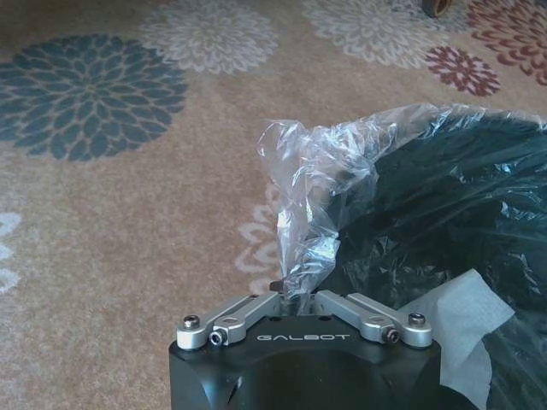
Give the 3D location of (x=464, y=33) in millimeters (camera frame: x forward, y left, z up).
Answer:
(1037, -587, 547)

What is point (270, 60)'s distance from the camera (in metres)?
0.813

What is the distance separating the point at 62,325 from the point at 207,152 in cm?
35.6

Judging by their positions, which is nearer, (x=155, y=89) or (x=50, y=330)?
(x=50, y=330)

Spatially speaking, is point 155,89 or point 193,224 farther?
point 155,89

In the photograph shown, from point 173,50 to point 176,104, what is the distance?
18.2 centimetres

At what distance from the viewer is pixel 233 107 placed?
706 mm

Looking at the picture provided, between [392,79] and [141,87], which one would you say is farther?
[392,79]

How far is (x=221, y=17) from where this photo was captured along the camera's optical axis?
2.889 feet

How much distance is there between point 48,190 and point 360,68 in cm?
73.6

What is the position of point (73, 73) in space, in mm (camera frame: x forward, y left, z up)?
(689, 414, 280)

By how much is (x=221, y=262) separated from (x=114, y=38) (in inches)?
23.99

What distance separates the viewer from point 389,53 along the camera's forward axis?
909 millimetres

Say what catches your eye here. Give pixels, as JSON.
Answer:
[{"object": "translucent liner", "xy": [311, 184]}, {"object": "white tissue", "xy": [461, 329]}]

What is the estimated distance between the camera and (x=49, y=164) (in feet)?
1.857

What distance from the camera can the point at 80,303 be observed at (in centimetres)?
45.6

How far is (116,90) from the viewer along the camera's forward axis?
2.233 feet

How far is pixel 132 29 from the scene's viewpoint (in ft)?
2.614
